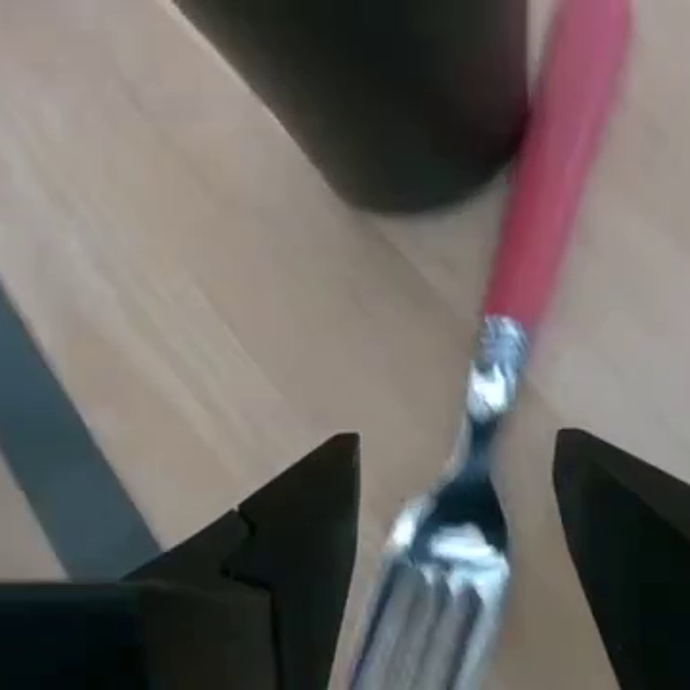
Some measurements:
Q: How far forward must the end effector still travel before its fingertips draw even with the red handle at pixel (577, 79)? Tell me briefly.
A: It's 7.1cm.
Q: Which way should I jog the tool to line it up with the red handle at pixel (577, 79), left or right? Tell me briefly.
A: Right, I think.
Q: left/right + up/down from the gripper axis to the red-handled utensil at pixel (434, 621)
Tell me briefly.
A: Move 0.2cm to the left and 4.7cm down.
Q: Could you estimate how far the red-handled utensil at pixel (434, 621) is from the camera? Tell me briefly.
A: The red-handled utensil at pixel (434, 621) sits about 13.4cm away.
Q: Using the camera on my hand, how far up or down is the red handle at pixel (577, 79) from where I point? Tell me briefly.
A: 6.4cm up.
